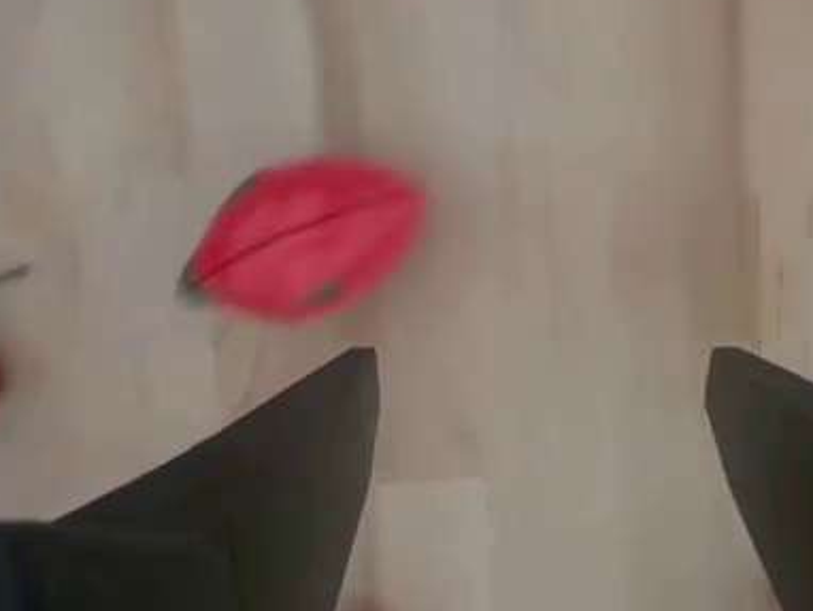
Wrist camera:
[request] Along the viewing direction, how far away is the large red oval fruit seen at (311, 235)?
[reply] 0.19 m, roughly.
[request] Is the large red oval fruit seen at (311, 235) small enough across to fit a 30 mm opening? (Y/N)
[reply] N
